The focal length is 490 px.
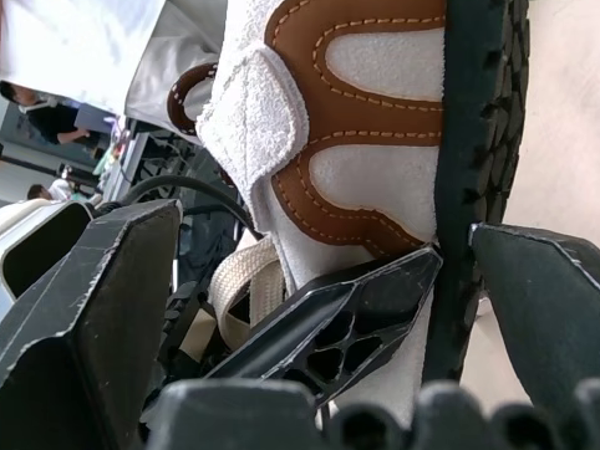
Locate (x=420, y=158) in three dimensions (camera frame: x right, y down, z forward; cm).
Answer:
(2.6, -1.4, 10.4)

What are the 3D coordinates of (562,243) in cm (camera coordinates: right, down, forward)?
(4.0, 0.3, 7.6)

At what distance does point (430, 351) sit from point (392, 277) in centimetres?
3.1

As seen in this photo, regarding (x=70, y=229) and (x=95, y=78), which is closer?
(x=70, y=229)

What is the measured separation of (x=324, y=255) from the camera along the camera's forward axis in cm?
11.1

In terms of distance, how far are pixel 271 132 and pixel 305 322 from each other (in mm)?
42

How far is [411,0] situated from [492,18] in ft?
0.051

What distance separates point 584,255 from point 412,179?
4.0 cm

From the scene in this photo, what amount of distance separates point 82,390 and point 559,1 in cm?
33.1

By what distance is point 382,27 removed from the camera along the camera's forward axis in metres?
0.092

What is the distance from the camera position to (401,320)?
11.4 centimetres

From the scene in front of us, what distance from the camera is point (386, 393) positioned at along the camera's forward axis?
0.423ft

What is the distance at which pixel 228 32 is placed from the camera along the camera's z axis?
0.320 ft

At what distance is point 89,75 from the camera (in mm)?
899

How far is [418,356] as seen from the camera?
126 millimetres

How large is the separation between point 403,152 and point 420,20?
0.086 feet

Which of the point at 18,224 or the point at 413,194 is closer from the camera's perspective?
the point at 413,194

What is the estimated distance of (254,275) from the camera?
14.5 centimetres

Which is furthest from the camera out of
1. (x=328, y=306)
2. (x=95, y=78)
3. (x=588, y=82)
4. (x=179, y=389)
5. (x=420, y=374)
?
(x=95, y=78)

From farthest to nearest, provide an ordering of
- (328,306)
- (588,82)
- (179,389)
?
1. (588,82)
2. (328,306)
3. (179,389)

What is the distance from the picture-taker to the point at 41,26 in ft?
2.784

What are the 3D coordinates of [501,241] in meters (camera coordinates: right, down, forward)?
(0.037, 0.003, 0.091)

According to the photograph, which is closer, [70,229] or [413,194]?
[413,194]
